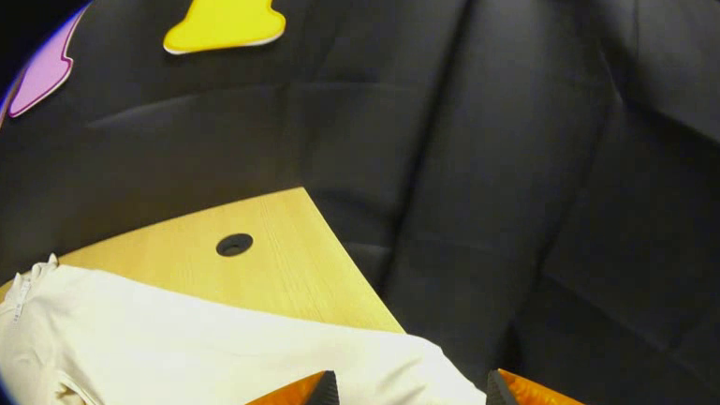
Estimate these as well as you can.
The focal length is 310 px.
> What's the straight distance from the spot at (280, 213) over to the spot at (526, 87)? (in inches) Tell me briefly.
Somewhere around 17.7 inches.
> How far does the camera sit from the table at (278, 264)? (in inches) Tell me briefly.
About 13.8 inches.
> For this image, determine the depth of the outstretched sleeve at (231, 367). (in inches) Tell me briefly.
8.3 inches or so.
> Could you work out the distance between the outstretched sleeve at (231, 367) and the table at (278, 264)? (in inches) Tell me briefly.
roughly 6.3 inches
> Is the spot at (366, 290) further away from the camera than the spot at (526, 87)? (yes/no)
No.
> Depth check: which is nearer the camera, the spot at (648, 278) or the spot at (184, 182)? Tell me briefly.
The spot at (648, 278), by the look of it.
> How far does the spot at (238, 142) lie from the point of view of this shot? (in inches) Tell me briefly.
17.6 inches, roughly.
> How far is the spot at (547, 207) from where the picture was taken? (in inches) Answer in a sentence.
I'd estimate 16.7 inches.
